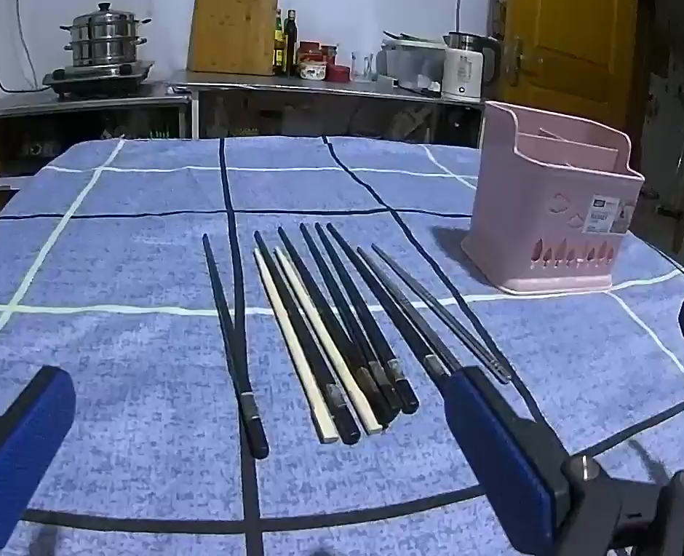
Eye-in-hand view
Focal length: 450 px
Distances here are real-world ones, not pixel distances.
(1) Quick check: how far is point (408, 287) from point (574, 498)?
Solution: Estimated: 281mm.
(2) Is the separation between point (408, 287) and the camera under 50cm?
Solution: yep
